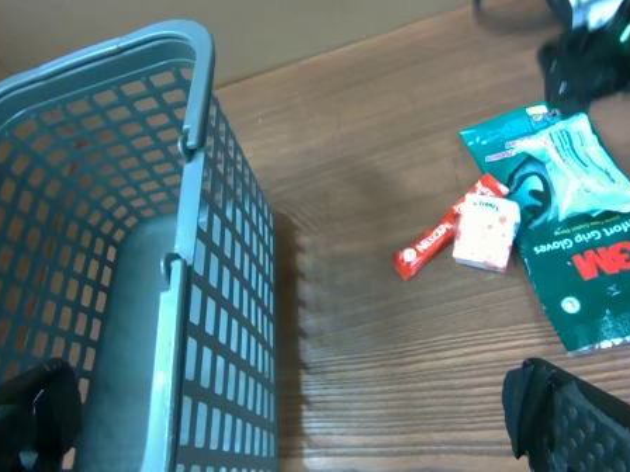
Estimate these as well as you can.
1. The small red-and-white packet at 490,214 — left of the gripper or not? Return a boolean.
false
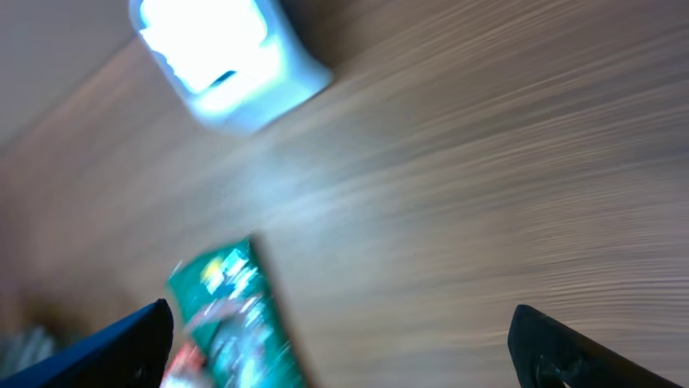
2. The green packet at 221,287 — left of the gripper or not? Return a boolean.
true
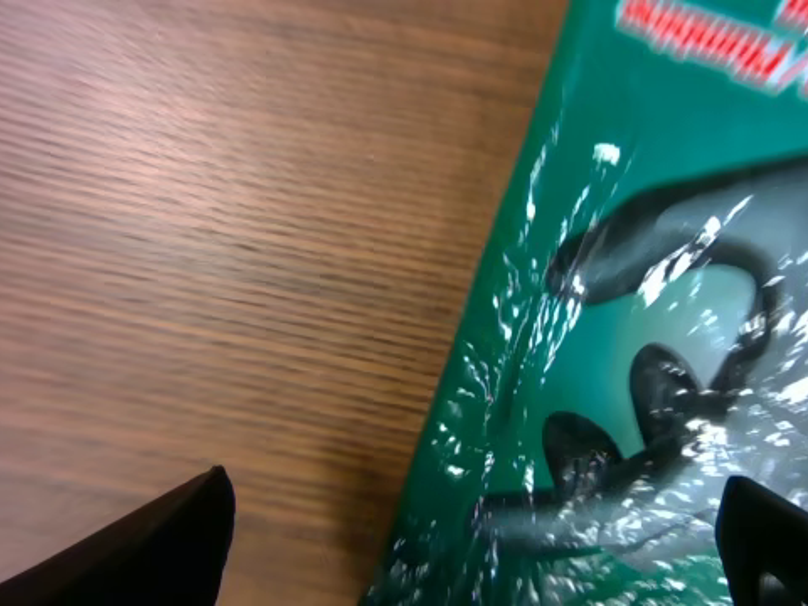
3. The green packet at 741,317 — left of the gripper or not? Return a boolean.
false
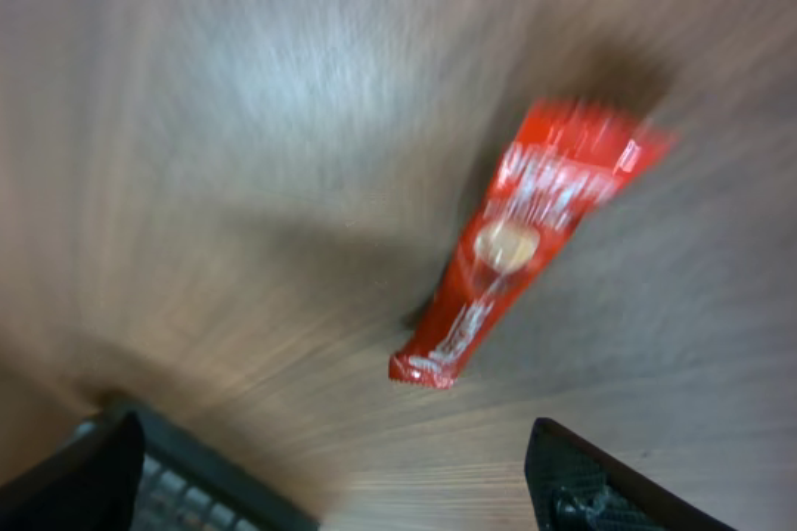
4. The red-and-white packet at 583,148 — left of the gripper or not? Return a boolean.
false
